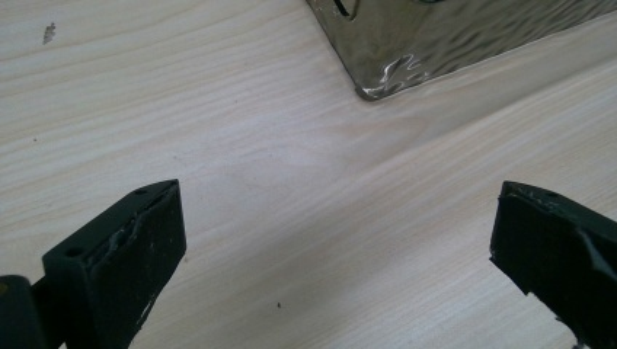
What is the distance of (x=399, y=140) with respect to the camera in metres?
0.19

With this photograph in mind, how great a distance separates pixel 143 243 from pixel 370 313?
0.12 m

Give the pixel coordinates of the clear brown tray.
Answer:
(408, 50)

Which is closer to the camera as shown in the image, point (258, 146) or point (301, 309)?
point (301, 309)

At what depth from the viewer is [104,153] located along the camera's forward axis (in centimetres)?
17.0

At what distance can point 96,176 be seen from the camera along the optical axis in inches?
6.54

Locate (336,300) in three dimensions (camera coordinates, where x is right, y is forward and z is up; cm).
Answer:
(1.4, 15.6, -6.2)

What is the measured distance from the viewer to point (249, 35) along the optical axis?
0.20m

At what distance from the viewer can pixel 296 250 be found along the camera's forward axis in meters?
0.16

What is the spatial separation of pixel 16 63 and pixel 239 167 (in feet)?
0.48

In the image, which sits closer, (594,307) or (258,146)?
(594,307)

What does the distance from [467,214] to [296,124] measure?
110 mm

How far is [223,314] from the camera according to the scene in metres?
0.15

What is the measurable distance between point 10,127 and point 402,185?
0.22 meters

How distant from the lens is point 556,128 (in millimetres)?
200

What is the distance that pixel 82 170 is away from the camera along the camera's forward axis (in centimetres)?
16.6

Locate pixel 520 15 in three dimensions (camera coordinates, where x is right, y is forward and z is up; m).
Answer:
(0.114, 0.168, 0.086)
